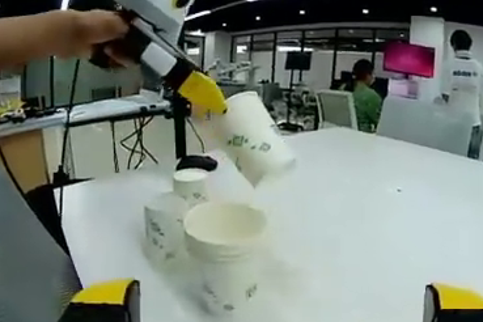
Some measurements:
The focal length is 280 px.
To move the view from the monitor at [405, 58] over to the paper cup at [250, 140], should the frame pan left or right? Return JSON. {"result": "left"}
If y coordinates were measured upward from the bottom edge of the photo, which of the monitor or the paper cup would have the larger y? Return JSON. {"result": "the monitor"}
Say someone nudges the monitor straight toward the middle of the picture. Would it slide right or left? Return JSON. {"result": "left"}
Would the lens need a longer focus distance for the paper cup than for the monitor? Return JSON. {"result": "no"}
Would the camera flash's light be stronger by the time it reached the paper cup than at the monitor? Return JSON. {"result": "yes"}
